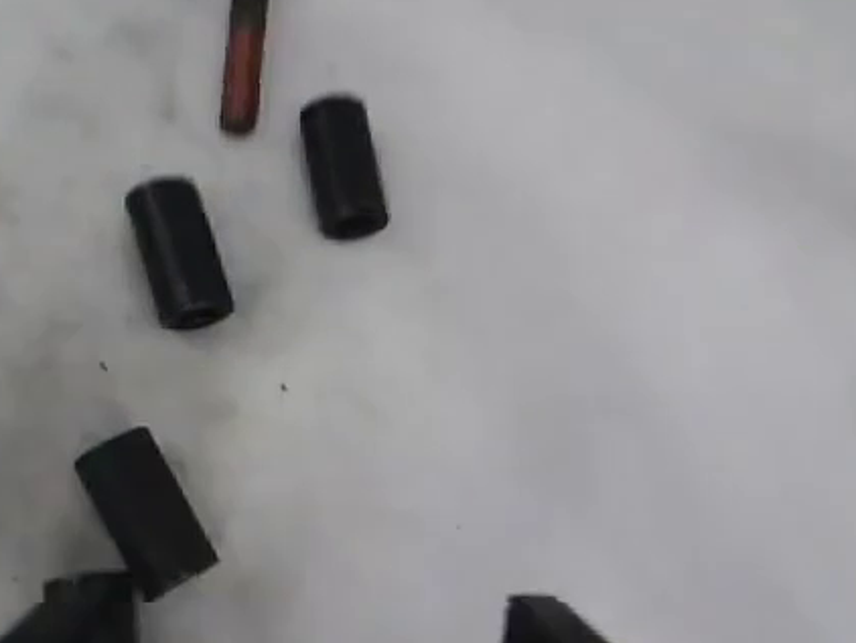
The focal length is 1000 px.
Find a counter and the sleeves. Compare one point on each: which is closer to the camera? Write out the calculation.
Counter: pixel (660, 258), depth ≈ 28.2 cm
Sleeves: pixel (177, 250), depth ≈ 22.8 cm
Compare the depths: 22.8 < 28.2
Closer: sleeves
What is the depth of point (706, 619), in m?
0.253
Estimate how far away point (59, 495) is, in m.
0.218
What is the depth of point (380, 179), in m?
0.253
